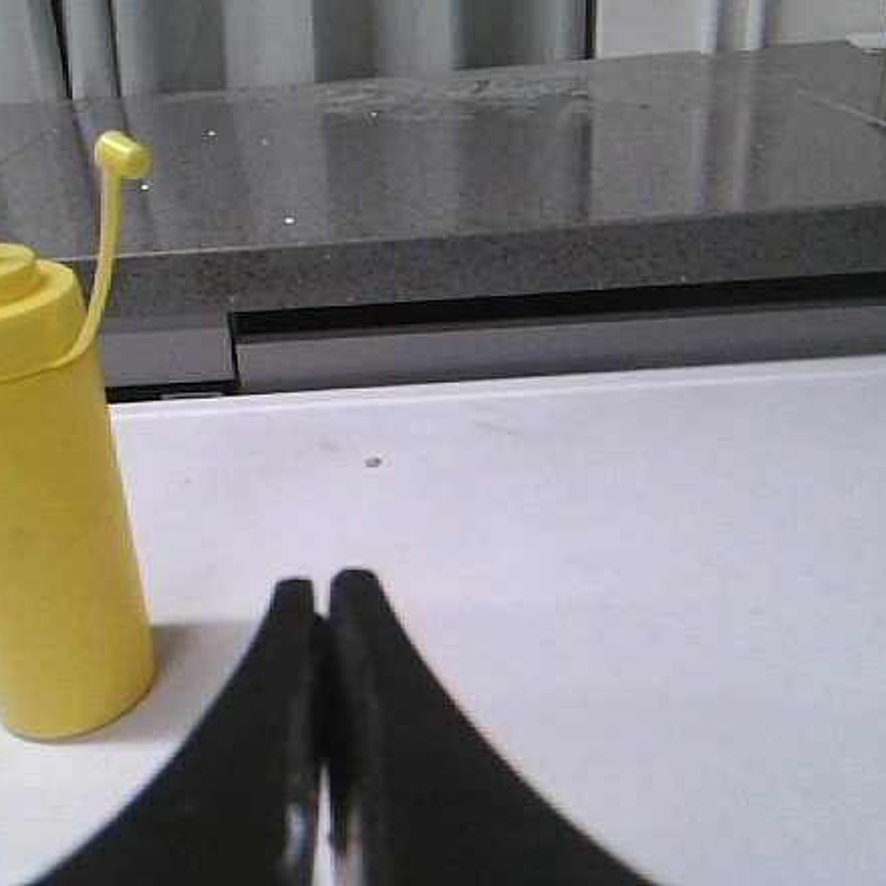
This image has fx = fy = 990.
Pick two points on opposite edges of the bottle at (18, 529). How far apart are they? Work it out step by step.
Actual size ≈ 17.7 cm
Endpoints: (15, 243), (21, 733)
Apparent size = √((21 - 15)² + (733 - 243)²) = 490 px
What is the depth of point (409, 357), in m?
0.607
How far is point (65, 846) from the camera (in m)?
0.321
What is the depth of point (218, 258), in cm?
56.7
